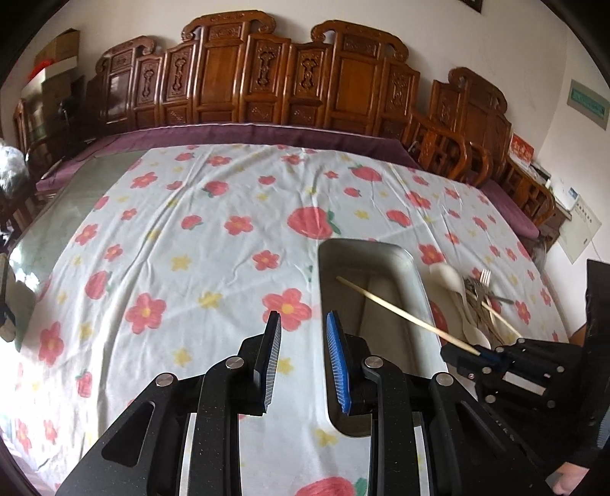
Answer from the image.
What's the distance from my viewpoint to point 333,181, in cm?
47.1 centimeters
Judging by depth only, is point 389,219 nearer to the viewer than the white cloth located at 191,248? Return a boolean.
false
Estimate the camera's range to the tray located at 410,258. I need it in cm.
26.9 centimeters
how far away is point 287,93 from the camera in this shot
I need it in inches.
37.7 inches
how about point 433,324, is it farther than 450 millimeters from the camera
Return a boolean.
false
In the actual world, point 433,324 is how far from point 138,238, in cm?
41.3 centimeters
